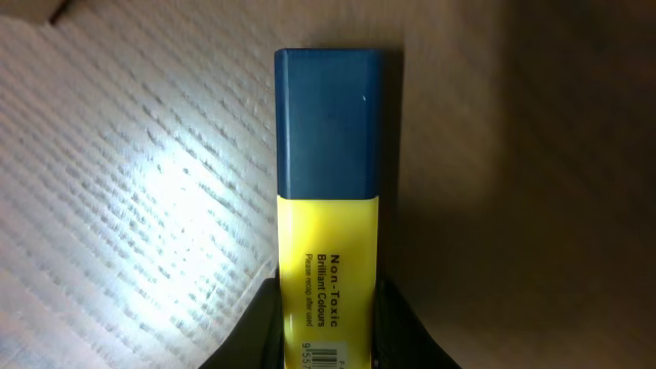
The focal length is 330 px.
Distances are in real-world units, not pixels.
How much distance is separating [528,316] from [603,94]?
0.065 metres

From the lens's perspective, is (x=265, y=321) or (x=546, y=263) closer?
(x=265, y=321)

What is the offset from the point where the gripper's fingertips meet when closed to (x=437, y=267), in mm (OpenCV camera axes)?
(33, -10, 2)

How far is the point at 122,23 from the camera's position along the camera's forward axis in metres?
0.086

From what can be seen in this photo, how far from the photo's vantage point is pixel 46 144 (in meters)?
0.094

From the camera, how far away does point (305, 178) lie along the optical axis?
0.236 ft

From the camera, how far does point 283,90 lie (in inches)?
2.75

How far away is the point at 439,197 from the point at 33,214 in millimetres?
120

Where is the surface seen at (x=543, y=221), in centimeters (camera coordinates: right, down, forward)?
(6.2, 1.1, 9.3)

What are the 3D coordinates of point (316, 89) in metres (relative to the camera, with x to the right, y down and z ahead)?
(-0.002, -0.019, 0.069)

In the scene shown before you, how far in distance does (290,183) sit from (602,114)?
0.275 feet

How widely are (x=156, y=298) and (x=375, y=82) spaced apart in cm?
9.2

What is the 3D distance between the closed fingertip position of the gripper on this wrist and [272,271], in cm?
1.8

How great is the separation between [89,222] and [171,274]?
0.094ft

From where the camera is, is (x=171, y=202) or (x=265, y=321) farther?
(x=171, y=202)

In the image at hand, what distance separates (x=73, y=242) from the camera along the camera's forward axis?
0.329ft

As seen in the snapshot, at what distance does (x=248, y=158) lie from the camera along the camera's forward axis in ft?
0.304

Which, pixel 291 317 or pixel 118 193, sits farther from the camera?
pixel 118 193

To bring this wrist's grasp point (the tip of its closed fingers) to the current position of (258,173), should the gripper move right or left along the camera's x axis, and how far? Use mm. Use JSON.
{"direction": "left", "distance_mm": 18}

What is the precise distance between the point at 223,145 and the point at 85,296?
0.222 feet

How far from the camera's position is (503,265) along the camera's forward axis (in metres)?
0.096

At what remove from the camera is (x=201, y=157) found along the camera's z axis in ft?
0.306

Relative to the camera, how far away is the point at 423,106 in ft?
0.289

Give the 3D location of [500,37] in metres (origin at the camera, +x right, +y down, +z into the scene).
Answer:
(0.045, -0.037, 0.084)
